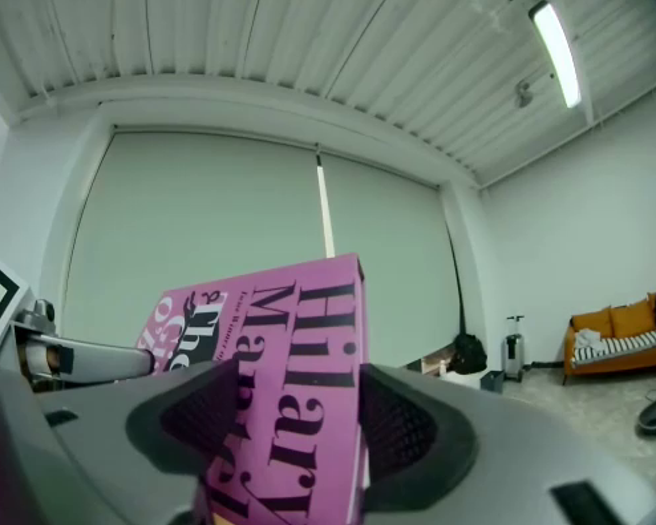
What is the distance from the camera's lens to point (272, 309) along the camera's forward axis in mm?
110

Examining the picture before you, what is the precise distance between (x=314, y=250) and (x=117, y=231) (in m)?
1.283

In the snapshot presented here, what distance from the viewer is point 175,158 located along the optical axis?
1.068 meters

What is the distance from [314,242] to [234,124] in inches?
45.18

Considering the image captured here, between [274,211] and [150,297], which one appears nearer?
[150,297]

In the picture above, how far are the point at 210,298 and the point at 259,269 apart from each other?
1.091 meters

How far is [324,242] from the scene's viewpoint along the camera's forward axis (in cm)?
143.3

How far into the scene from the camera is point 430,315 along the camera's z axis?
181.7 cm

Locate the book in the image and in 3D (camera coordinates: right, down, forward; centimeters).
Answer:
(283,395), at (-2.0, 6.6, 8.6)

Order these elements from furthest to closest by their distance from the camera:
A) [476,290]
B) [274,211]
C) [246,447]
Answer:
1. [476,290]
2. [274,211]
3. [246,447]

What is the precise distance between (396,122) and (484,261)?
1885 mm

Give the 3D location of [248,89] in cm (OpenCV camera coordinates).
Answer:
(-55.0, -131.0, 115.1)

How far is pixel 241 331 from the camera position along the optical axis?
10.8 centimetres

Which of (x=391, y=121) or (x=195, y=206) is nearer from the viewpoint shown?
(x=195, y=206)

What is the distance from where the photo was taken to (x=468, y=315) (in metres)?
2.072

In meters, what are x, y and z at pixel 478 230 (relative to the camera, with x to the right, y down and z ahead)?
(1.978, -0.415, 2.332)

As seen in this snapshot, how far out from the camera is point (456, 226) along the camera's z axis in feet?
7.474

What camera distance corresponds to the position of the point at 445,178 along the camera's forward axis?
2.362 metres
